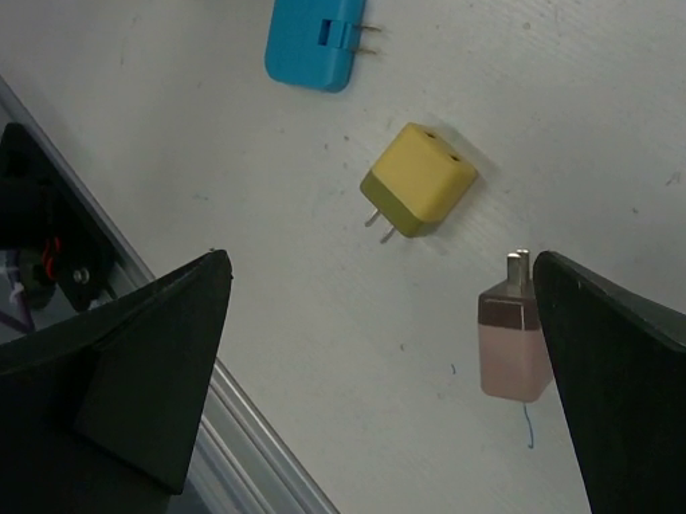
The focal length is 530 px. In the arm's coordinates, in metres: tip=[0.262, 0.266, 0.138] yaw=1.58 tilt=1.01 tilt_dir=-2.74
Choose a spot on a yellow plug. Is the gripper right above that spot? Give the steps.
Yellow plug: pixel (419, 177)
Where the gripper would land: (519, 242)
Error right in the image ≈ -0.040 m
Error up in the image ≈ 0.031 m
Image right, in the arm's axes = (cos(yaw), sin(yaw)) = (cos(1.58), sin(1.58)) = (-0.009, 1.000)
Image up, in the arm's axes = (-sin(yaw), cos(yaw)) = (-1.000, -0.009)
Move = error right * image right + error up * image up = -0.040 * (-0.009, 1.000) + 0.031 * (-1.000, -0.009) = (-0.031, -0.040) m
Target = tip + move = (0.262, 0.266) + (-0.031, -0.040) = (0.231, 0.226) m
Length of the move = sqrt((-0.031)^2 + (-0.040)^2) = 0.051 m
Lined up (within 0.02 m)? 0.051 >= 0.02, so no
